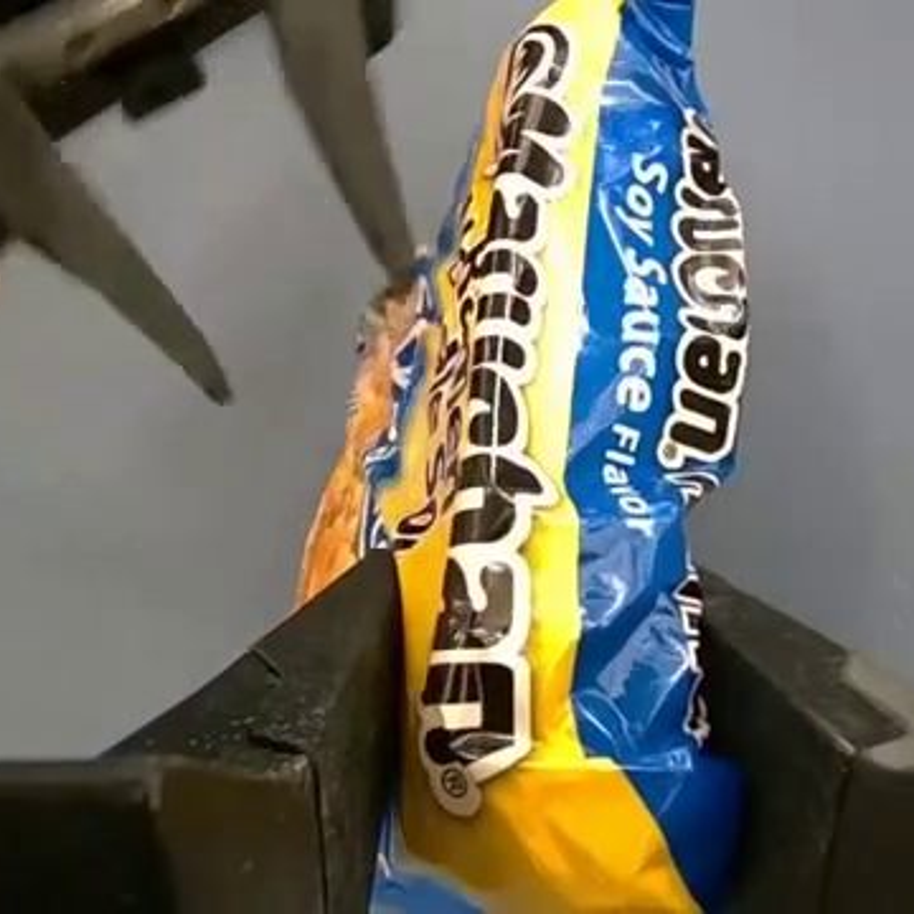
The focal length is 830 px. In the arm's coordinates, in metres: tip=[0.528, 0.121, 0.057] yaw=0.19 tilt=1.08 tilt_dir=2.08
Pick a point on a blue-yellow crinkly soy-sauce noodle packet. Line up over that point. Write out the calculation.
Blue-yellow crinkly soy-sauce noodle packet: pixel (559, 435)
Spot straight below the gripper: (544, 597)
Gap right in the picture ≈ 0.015 m
Gap up in the picture ≈ 0.002 m
Picture right, in the arm's axes = (cos(yaw), sin(yaw)) = (cos(0.19), sin(0.19)) = (0.982, 0.189)
Picture up, in the arm's axes = (-sin(yaw), cos(yaw)) = (-0.189, 0.982)
Move = gap right × picture right + gap up × picture up = 0.015 × (0.982, 0.189) + 0.002 × (-0.189, 0.982) = (0.014, 0.005) m
Target = tip + move = (0.528, 0.121) + (0.014, 0.005) = (0.542, 0.126) m
Length of the move = √(0.014² + 0.005²) = 0.015 m
Lined up already (within 0.02 m)? 0.015 < 0.02, so yes
